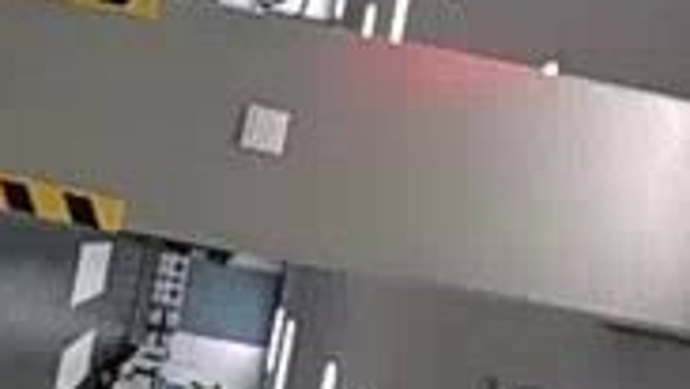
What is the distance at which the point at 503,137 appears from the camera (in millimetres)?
2479

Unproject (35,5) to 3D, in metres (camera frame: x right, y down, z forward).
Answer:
(-0.890, -0.544, 2.297)

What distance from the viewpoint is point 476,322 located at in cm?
492.1

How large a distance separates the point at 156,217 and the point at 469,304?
10.436 feet

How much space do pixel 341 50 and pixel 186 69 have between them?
17.80 inches

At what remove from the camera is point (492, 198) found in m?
2.459

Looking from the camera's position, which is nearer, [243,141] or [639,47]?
[243,141]

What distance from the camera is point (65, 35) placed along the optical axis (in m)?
2.304

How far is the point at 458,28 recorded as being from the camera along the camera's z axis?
22.200 feet

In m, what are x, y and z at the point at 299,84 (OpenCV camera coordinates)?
(-0.138, -0.314, 2.400)

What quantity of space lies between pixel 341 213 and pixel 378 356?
497.2 centimetres

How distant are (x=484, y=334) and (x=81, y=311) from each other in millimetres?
3992

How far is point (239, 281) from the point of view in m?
13.577

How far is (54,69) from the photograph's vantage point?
229.1cm

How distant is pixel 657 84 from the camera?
3.434 meters

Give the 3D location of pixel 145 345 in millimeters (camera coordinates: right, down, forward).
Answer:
(-3315, 2501, 13104)

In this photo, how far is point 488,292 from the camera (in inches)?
96.69

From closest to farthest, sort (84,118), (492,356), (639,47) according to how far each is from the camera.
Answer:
(84,118)
(639,47)
(492,356)

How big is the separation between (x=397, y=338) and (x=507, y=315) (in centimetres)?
236.7

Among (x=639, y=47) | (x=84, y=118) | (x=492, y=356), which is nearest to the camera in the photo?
(x=84, y=118)

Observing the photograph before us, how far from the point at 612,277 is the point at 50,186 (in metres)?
1.657

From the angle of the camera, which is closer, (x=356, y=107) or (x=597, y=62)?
(x=356, y=107)
